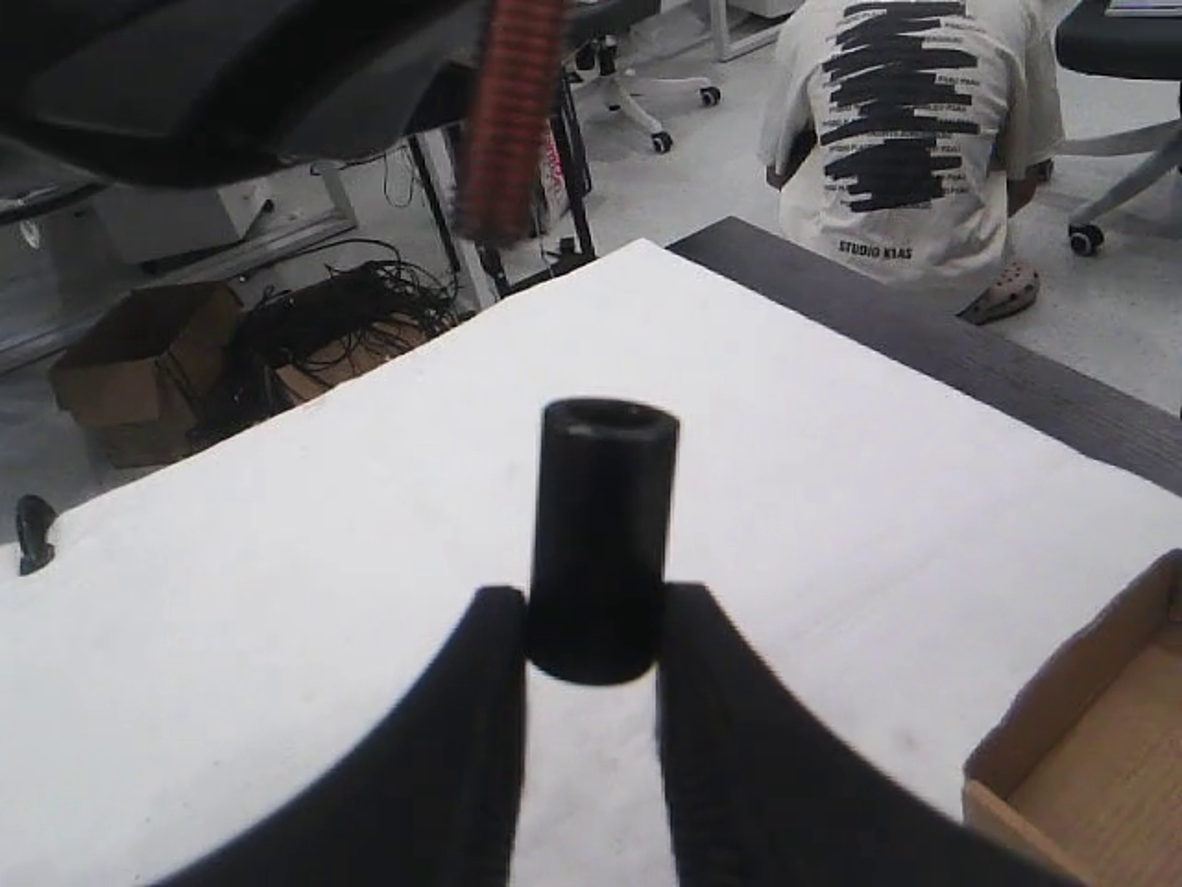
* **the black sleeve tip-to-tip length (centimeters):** 3.7
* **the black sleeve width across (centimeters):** 1.7
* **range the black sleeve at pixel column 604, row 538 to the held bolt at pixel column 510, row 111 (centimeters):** 5.4
